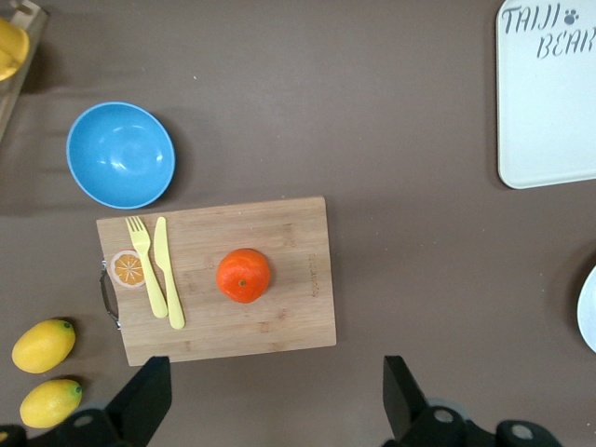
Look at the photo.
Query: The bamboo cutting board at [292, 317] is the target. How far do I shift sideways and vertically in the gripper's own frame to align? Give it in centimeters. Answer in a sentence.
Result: The in-plane displacement from the gripper axis to the bamboo cutting board at [292, 317] amounts to 0.3 centimeters to the left and 10.7 centimeters down.
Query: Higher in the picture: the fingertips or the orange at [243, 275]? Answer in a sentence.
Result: The orange at [243, 275] is higher in the picture.
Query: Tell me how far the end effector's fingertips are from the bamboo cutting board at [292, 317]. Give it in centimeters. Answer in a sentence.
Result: Measured from the fingertips, the bamboo cutting board at [292, 317] is 39.2 centimeters away.
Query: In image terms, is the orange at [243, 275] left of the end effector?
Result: yes
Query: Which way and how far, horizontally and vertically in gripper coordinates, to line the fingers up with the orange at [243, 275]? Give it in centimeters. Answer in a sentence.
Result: The alignment correction needed for the orange at [243, 275] in the gripper's own frame is 6.5 centimeters to the left and 2.7 centimeters down.
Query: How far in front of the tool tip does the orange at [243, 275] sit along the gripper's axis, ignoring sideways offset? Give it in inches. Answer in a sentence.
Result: Along the gripper's pointing direction, the orange at [243, 275] lies ahead of the fingertips by 12.1 inches.
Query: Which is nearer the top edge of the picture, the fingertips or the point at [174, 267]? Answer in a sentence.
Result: The point at [174, 267] is nearer the top of the picture than the fingertips.
